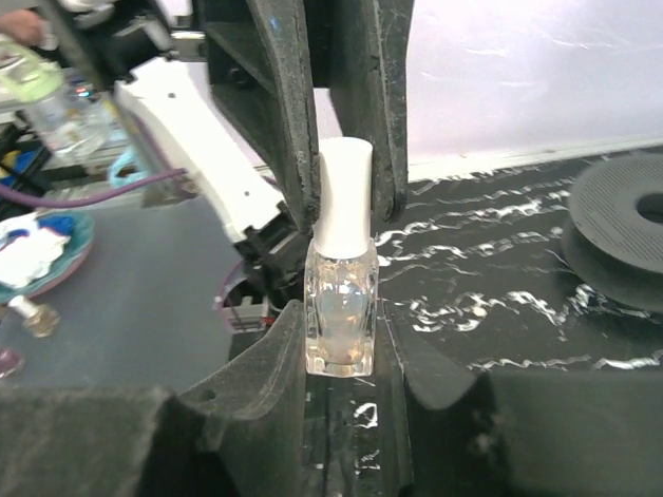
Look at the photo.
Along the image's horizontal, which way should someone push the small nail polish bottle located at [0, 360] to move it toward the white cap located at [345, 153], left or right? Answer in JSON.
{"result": "right"}

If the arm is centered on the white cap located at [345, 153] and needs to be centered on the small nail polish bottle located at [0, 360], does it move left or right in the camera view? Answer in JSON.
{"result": "left"}

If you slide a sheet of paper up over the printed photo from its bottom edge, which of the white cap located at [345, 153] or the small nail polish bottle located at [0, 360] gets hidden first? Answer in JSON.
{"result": "the small nail polish bottle"}

